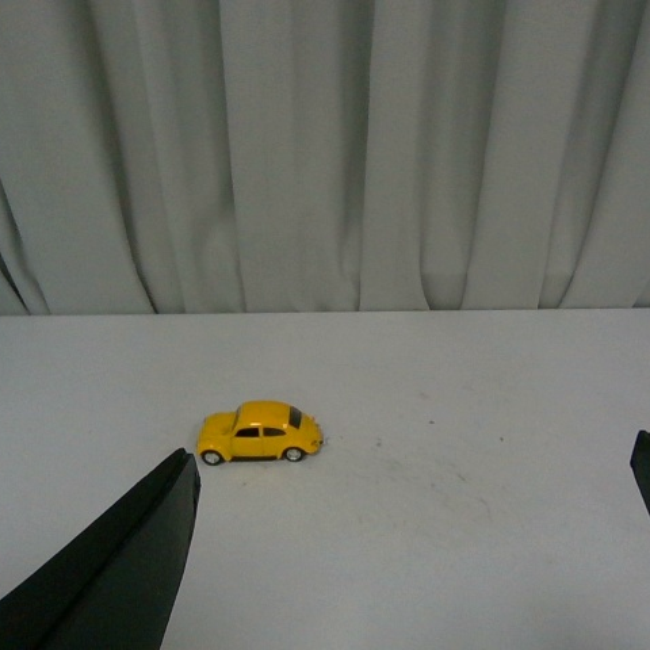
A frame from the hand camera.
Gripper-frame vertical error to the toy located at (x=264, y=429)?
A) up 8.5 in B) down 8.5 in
B
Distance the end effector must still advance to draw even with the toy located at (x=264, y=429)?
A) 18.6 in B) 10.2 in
B
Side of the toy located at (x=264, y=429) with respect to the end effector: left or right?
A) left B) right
A
